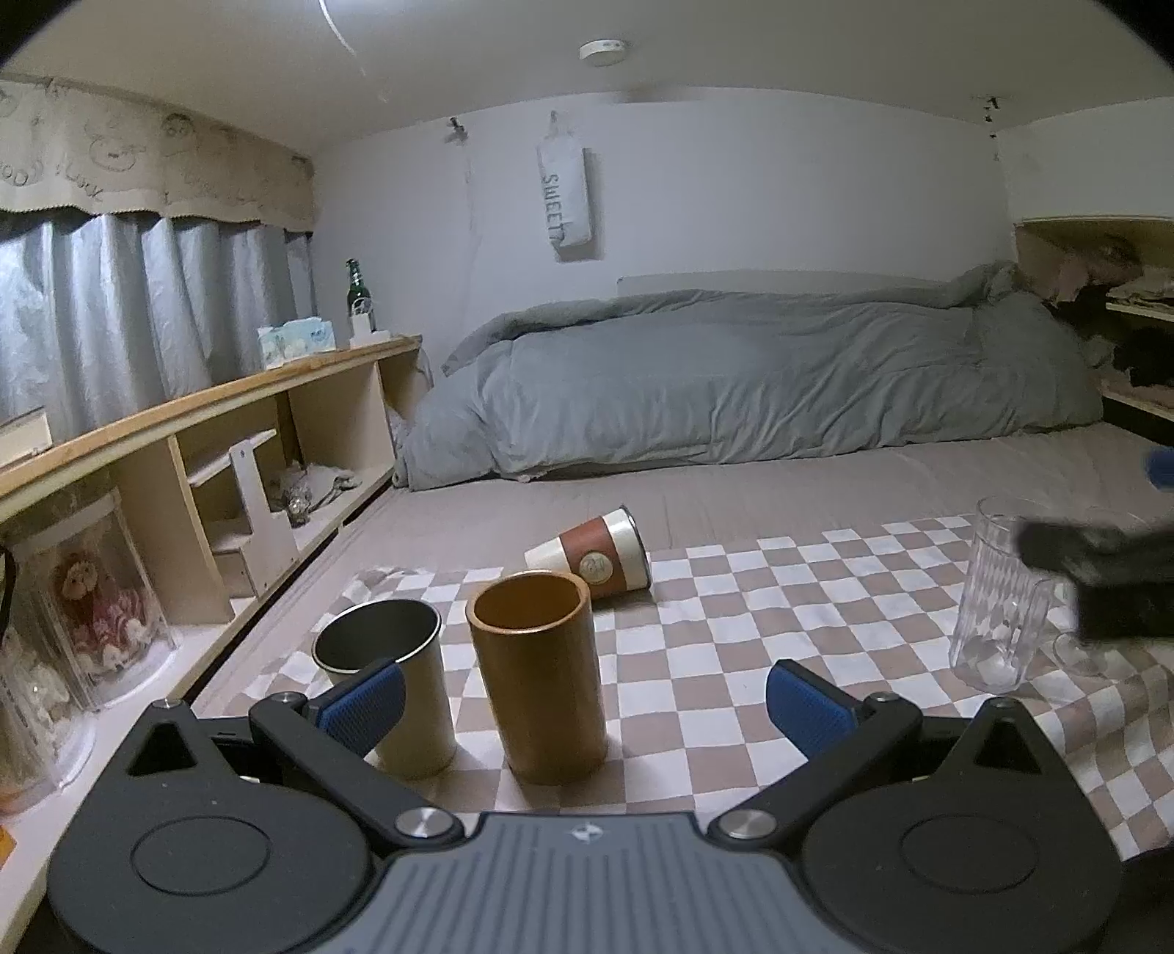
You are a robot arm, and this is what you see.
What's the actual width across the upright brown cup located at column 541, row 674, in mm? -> 65 mm
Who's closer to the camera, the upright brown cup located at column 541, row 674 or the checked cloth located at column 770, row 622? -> the upright brown cup
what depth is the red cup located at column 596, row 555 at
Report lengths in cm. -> 48.7 cm
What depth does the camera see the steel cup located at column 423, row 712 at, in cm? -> 30.9 cm
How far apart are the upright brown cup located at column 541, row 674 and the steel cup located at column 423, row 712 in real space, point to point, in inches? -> 3.4 in
